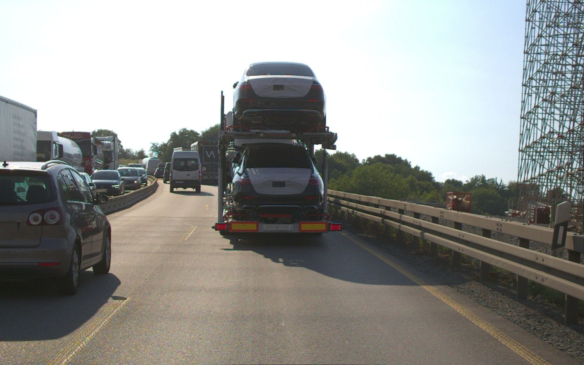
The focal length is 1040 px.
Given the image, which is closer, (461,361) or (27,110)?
(461,361)

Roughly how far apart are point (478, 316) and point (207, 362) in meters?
3.75

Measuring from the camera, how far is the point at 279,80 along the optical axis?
20.1m

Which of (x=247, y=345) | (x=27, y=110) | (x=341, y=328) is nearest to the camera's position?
(x=247, y=345)

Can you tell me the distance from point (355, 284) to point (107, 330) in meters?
4.84

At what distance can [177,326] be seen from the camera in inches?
394

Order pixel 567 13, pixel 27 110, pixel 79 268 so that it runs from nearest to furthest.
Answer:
pixel 79 268, pixel 27 110, pixel 567 13

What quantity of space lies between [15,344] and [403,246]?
12837mm

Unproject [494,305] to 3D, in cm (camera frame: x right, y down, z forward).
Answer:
(233, 144, 1189)

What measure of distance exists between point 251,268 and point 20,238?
550 centimetres

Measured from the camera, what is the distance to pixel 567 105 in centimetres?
5592

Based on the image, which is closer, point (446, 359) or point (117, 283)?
point (446, 359)

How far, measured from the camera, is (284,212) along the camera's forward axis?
73.3 feet

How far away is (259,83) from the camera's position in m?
20.2

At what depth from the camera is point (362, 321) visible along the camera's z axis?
414 inches

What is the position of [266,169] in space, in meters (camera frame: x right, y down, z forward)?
(-0.46, -0.18, 20.49)

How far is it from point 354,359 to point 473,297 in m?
4.49

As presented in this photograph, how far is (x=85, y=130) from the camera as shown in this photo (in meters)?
65.5

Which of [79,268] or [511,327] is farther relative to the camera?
[79,268]

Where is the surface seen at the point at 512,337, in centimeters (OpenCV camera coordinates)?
(205, 145, 961)

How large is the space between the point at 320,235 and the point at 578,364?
12247 mm

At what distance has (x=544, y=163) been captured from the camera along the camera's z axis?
58.1 metres

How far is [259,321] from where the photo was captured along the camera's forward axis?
10440 mm
